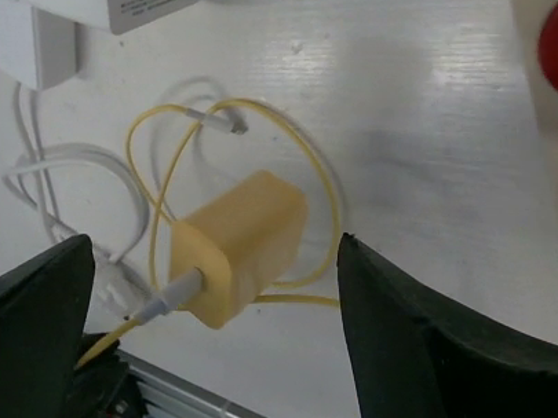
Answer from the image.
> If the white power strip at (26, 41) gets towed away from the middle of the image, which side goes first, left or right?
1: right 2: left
2
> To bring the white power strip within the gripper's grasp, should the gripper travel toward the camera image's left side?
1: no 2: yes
2
